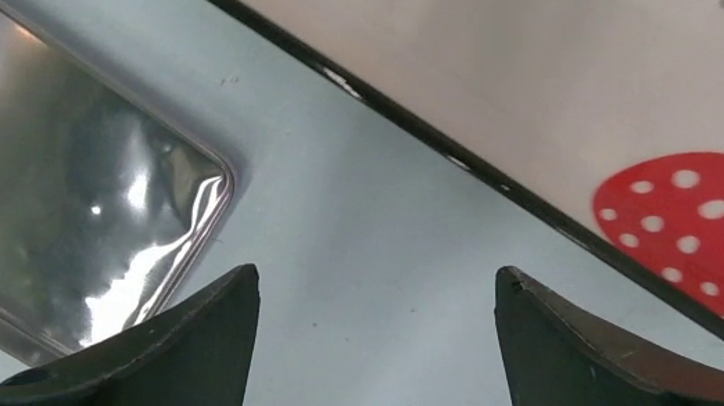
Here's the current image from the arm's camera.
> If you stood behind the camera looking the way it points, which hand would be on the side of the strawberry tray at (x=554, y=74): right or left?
Right
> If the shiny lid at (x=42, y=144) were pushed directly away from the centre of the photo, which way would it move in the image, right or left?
Left
